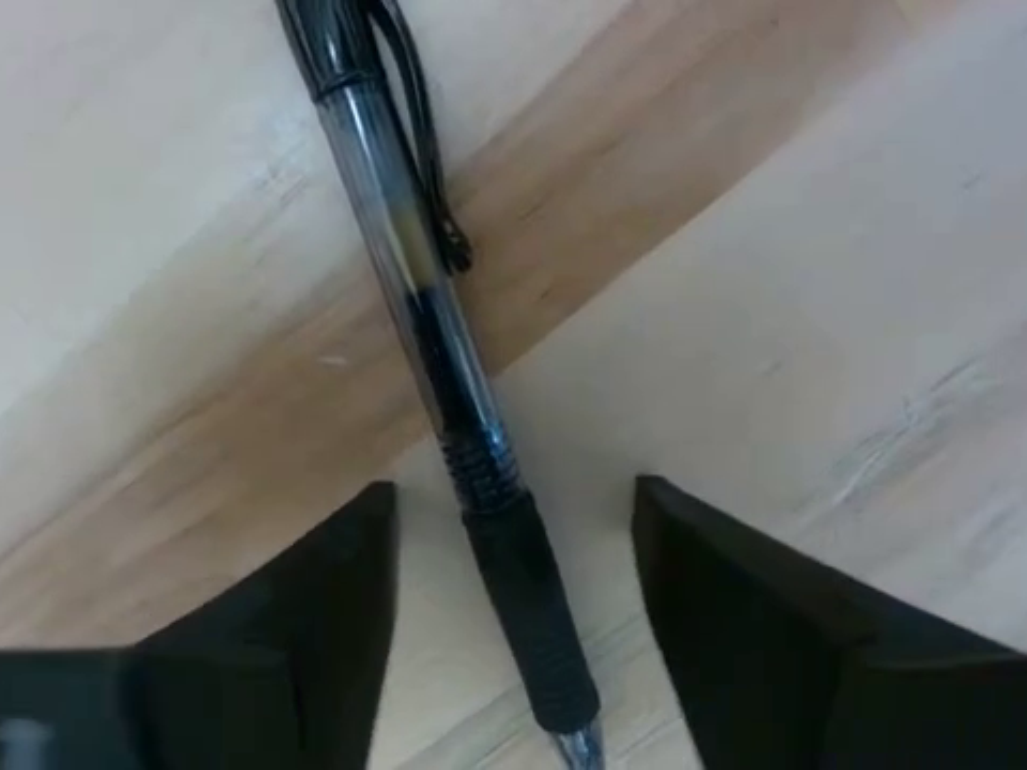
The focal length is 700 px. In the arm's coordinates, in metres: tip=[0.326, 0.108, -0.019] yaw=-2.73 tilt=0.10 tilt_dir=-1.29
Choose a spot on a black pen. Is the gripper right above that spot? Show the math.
Black pen: pixel (441, 375)
Going straight down, the gripper lands at: (514, 512)
Error right in the picture: about -0.012 m
Error up in the picture: about 0.026 m
Picture right, in the arm's axes = (cos(yaw), sin(yaw)) = (cos(-2.73), sin(-2.73)) = (-0.916, -0.400)
Picture up, in the arm's axes = (-sin(yaw), cos(yaw)) = (0.400, -0.916)
Move = error right * picture right + error up * picture up = -0.012 * (-0.916, -0.400) + 0.026 * (0.400, -0.916) = (0.021, -0.019) m
Target = tip + move = (0.326, 0.108) + (0.021, -0.019) = (0.347, 0.089) m
Distance to move = sqrt(0.021^2 + (-0.019)^2) = 0.028 m
Lined up (within 0.02 m)? 0.028 >= 0.02, so no
